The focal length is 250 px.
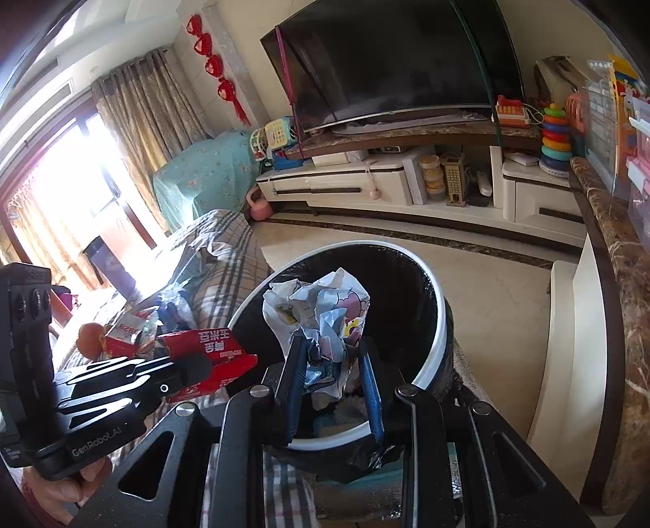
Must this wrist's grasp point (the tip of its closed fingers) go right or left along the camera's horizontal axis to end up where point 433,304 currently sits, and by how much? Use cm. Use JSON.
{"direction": "right", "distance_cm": 7.5}

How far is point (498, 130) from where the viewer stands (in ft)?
1.895

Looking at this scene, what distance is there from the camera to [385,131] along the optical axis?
0.901 metres

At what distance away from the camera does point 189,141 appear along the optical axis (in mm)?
2039

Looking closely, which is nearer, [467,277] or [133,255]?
[467,277]

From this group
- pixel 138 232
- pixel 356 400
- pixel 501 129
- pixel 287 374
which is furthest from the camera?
pixel 138 232

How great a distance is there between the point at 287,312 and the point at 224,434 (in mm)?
89

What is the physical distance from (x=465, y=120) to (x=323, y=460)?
105.9cm

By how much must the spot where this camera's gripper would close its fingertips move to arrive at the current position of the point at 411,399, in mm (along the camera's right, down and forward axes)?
(25, 3, -57)

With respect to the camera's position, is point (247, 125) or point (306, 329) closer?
point (306, 329)

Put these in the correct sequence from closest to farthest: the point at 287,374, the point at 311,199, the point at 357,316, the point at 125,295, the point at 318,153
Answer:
the point at 287,374 → the point at 357,316 → the point at 125,295 → the point at 318,153 → the point at 311,199

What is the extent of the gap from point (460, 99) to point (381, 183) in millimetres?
527

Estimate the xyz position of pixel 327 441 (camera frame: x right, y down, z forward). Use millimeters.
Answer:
(-2, 93, 121)

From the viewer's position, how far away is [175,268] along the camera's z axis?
16.84 inches

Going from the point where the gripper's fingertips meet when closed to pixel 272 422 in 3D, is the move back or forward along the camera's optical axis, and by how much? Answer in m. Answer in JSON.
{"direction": "back", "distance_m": 0.062}

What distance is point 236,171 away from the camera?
161.2 centimetres

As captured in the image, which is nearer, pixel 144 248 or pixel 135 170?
pixel 135 170

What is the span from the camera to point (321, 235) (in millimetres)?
1353

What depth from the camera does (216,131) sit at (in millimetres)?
2132

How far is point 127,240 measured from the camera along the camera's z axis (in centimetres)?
208.1

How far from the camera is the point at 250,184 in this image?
5.565ft

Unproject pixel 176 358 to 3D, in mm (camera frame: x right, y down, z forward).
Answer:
(-99, 51, 134)

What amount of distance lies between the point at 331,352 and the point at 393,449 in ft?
0.319

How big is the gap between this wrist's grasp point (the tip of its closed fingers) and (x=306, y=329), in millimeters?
17

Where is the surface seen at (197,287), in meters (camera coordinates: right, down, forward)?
(-0.214, 0.014, 0.365)

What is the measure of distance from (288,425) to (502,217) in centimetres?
100.2

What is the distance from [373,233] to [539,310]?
81.5 cm
